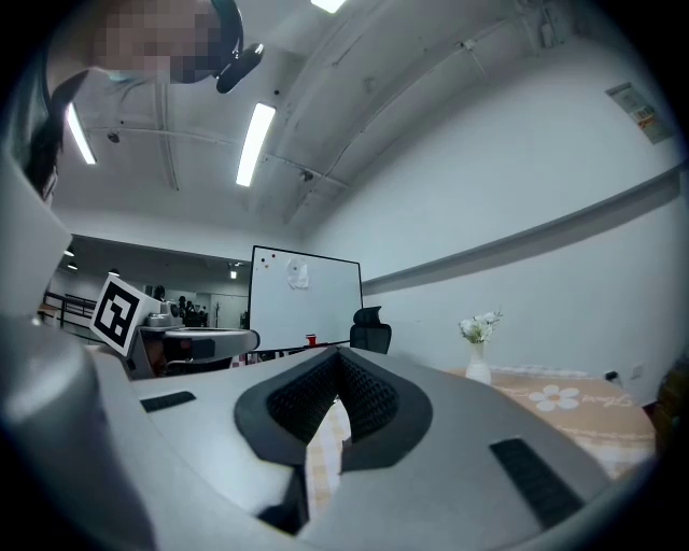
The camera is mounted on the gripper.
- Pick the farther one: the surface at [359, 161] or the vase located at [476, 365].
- The surface at [359, 161], I'd say.
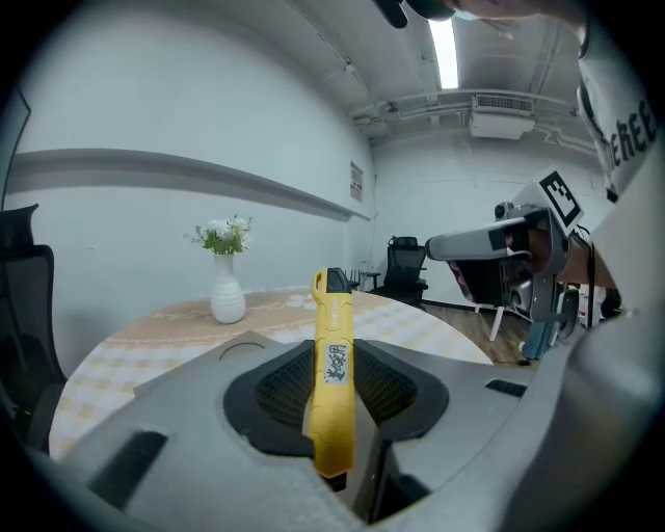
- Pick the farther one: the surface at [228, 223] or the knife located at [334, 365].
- The surface at [228, 223], I'd say.
